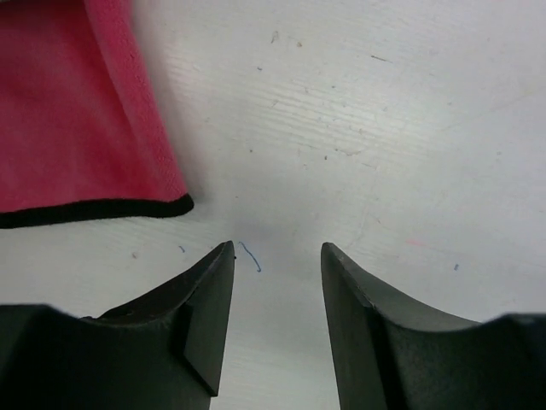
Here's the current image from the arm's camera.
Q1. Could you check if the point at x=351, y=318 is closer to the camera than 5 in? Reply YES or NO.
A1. YES

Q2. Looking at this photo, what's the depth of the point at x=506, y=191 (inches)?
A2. 8.3 in

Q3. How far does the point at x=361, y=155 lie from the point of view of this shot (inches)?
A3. 8.1 in

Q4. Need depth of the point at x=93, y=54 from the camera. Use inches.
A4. 7.0 in

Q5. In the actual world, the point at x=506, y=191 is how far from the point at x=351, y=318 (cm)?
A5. 17.9 cm

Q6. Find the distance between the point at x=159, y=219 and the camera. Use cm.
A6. 21.1 cm

